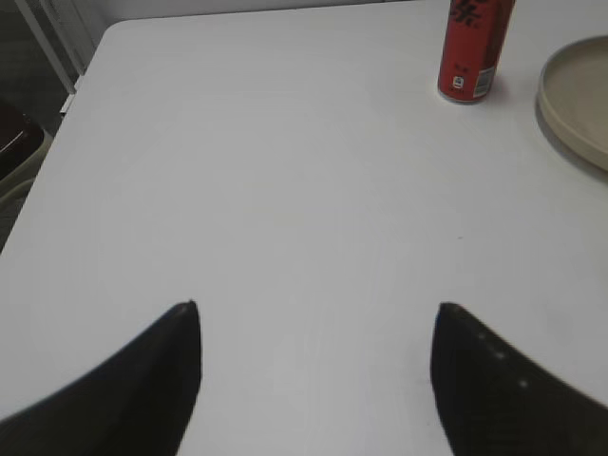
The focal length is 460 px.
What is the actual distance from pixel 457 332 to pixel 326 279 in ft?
0.859

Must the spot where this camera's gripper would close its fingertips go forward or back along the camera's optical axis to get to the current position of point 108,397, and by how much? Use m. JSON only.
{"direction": "back", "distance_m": 0.044}

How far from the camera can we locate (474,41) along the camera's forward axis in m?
0.436

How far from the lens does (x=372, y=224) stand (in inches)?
15.45

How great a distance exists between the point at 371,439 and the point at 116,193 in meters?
0.302

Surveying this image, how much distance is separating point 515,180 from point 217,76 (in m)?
0.338

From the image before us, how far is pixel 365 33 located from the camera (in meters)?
0.575

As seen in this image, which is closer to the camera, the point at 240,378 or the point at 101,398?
the point at 101,398

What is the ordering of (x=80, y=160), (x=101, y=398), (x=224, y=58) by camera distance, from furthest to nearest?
(x=224, y=58) → (x=80, y=160) → (x=101, y=398)

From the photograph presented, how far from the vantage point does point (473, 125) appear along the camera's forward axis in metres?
0.461

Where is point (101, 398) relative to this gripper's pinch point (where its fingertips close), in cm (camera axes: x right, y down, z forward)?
(-3.5, -0.3, -4.5)

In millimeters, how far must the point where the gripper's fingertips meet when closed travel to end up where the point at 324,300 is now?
232

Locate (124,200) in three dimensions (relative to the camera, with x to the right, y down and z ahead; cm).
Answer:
(-16.5, -1.3, 42.4)

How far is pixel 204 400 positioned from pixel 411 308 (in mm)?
158

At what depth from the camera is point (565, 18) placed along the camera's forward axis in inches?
22.46

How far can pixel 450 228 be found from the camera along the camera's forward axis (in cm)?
38.5

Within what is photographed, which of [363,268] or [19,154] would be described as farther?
[19,154]

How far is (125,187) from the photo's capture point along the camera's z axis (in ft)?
1.428

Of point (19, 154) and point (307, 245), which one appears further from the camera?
point (19, 154)

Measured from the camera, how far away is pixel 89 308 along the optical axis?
35.8 cm

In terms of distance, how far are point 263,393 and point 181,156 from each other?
0.814ft

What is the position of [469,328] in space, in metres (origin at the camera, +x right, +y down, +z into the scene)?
(0.035, 0.025, 0.102)

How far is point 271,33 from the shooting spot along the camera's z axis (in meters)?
0.587

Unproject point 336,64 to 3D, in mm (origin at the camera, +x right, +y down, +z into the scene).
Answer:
(34, -174, 539)

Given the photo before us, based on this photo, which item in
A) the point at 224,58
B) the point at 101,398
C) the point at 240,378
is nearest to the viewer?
the point at 101,398

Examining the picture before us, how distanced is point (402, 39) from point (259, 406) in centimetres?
44.7

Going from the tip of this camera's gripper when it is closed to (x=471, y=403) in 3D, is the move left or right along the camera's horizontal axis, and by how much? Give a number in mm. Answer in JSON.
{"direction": "right", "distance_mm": 31}
